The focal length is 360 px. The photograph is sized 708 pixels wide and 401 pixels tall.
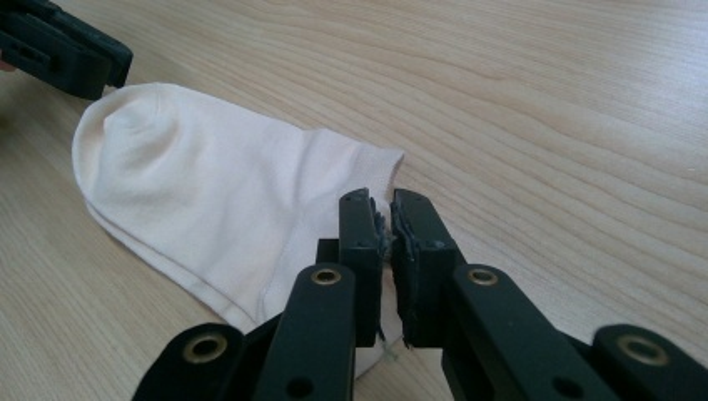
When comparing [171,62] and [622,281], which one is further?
[171,62]

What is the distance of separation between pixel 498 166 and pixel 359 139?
0.216 ft

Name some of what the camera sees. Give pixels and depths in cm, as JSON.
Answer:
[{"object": "sock", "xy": [209, 192], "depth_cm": 17.4}]

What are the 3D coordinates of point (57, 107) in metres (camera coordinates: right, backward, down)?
(-0.195, -0.237, -0.062)

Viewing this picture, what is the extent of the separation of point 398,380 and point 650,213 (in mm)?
115

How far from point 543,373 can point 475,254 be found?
0.317ft

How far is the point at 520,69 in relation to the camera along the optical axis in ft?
0.604

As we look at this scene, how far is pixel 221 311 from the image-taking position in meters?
0.142

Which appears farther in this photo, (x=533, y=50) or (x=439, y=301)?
(x=533, y=50)

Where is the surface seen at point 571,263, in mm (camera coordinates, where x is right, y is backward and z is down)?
(82, -135, 23)

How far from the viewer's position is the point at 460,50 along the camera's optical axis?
7.79 inches

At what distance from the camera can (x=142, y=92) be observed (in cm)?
20.0

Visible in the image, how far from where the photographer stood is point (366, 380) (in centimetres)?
12.7

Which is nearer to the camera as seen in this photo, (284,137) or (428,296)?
(428,296)

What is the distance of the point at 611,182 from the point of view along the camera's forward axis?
0.147 metres

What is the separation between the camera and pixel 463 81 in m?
0.187

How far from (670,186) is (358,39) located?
0.170 metres

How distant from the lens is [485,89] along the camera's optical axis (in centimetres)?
18.2
